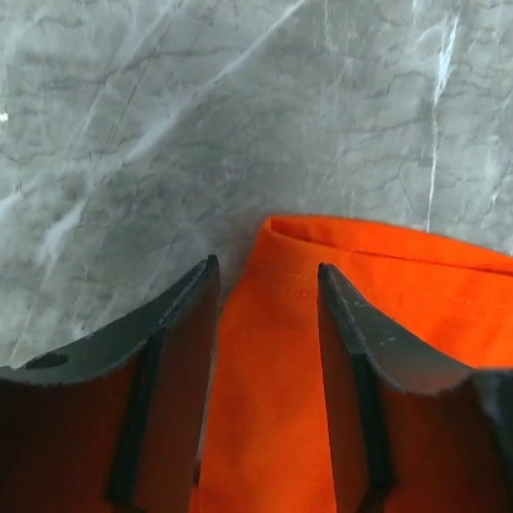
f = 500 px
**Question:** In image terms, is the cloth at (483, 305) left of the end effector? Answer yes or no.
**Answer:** no

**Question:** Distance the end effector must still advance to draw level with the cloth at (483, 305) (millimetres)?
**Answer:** approximately 21 mm

